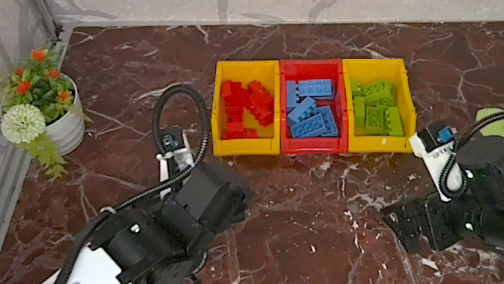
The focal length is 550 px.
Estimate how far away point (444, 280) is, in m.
0.876
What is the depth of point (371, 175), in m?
0.998
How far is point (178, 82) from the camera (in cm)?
113.7
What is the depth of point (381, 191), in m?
0.976
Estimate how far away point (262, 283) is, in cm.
87.4
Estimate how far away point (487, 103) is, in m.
1.094
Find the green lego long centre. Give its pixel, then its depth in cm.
(370, 118), 104.4 cm
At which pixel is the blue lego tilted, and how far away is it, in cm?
(309, 119), 103.3 cm
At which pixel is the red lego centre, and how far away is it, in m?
(237, 98), 1.040 m
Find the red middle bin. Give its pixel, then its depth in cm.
(293, 71), 111.2 cm
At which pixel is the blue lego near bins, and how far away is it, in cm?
(306, 88), 108.5 cm
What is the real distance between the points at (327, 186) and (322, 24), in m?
0.416
